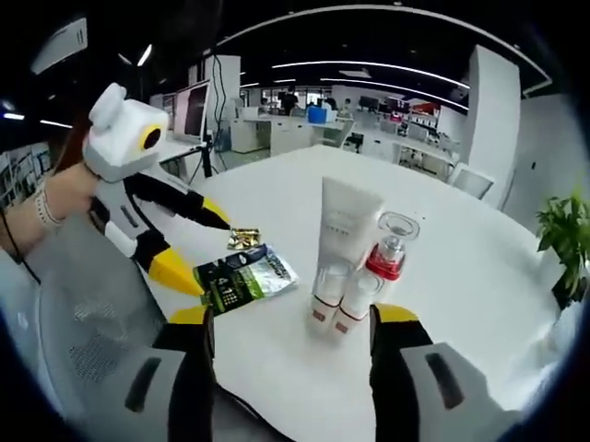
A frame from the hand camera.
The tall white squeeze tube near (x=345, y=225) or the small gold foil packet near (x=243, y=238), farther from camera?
small gold foil packet
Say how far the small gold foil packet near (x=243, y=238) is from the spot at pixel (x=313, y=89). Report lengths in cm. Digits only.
578.2
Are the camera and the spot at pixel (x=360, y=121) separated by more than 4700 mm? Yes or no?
No.
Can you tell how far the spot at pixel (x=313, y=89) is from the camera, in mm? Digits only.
4666
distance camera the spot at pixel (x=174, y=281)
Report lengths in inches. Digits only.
4.4
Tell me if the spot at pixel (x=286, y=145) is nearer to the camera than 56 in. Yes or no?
No.
